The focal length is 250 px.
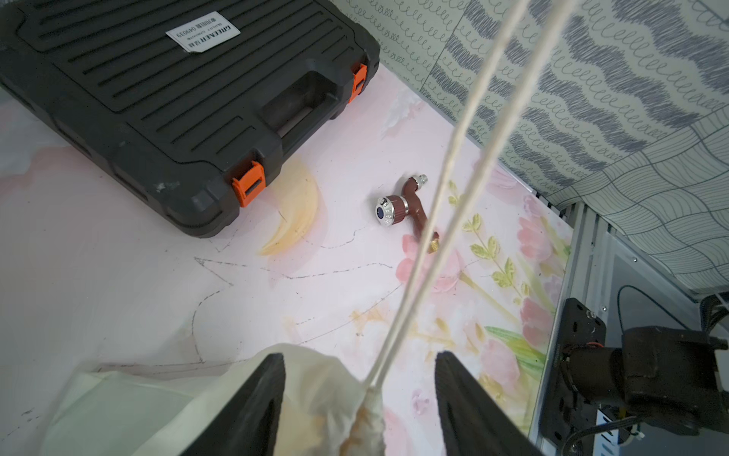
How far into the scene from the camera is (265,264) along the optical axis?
0.992ft

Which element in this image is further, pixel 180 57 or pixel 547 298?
pixel 547 298

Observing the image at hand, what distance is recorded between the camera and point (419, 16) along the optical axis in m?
0.474

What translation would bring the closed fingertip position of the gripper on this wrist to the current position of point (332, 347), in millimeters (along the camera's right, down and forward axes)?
(-32, 83, 196)

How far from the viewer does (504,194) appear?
1.530 ft

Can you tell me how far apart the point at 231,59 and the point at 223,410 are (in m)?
0.338

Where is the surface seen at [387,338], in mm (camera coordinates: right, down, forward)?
(33, 130, 306)

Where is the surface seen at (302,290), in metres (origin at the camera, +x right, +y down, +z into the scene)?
(-0.069, 0.076, 0.304)

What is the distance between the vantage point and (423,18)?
1.550 feet

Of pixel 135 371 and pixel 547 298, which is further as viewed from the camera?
pixel 547 298

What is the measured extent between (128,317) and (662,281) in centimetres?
87.1

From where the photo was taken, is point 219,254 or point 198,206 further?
point 219,254

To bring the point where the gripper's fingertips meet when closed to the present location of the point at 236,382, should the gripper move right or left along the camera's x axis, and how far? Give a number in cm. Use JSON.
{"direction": "left", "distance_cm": 11.7}

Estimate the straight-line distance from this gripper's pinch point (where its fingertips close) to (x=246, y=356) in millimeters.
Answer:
222

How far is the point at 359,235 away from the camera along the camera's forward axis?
352 mm

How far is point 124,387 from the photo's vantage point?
9.04 inches

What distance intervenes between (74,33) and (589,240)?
78.6 cm

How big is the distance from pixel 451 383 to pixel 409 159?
0.380 m

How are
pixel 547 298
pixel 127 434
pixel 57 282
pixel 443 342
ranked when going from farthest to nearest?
pixel 547 298, pixel 443 342, pixel 57 282, pixel 127 434

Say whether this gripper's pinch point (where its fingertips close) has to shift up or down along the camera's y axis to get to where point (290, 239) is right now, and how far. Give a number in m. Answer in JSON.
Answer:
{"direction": "up", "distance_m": 0.030}

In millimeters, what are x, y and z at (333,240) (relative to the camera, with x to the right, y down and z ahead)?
(-35, 23, 338)

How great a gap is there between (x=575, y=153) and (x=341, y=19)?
0.469 meters

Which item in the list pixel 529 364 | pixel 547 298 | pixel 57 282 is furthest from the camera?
pixel 547 298

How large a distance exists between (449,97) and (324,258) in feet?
1.422

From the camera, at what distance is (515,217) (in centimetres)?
45.3

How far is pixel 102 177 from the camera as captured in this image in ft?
0.932

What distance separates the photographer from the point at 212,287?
0.912 feet
